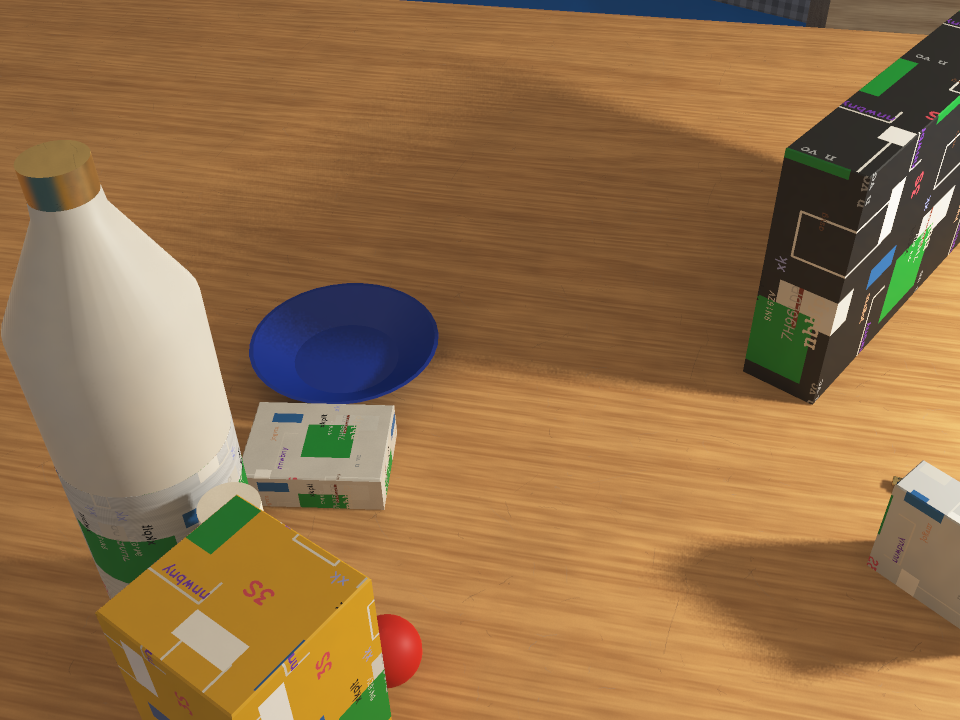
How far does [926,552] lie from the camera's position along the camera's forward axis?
1.973ft

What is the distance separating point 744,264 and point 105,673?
0.58 meters

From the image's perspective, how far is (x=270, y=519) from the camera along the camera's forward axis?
40.1cm

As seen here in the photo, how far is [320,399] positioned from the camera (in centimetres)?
74.2

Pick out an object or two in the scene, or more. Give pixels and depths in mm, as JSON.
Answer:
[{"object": "bottle", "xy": [115, 367], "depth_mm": 445}]

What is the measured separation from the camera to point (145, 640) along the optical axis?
1.186 feet

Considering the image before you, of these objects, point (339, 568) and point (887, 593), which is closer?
point (339, 568)

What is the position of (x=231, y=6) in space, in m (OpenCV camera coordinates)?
(-0.312, -0.444, 1.318)

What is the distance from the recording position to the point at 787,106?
3.573ft

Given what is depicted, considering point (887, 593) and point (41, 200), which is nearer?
point (41, 200)

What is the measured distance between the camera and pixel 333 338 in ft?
2.67

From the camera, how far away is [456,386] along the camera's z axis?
776 millimetres

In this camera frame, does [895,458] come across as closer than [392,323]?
Yes

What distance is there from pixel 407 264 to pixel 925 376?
41.9 cm

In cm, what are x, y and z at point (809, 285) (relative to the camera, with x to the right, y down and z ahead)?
(22.0, -5.0, 69.9)

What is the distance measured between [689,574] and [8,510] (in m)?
0.45

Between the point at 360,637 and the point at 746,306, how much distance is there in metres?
0.54

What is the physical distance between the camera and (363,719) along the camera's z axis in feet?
1.38
